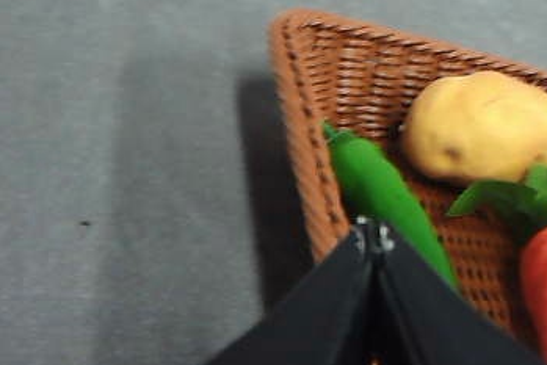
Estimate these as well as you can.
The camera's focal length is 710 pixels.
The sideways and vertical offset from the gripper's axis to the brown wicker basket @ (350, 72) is 1.4 cm to the left and 5.1 cm down.
